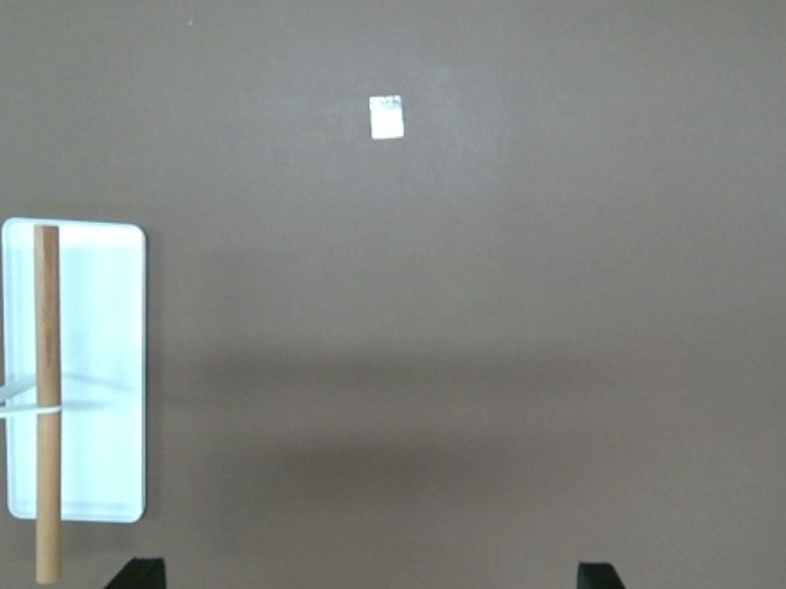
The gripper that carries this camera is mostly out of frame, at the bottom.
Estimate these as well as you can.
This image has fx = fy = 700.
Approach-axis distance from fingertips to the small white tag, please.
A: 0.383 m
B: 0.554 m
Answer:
A
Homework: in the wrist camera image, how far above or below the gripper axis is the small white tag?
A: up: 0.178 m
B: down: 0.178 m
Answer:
A
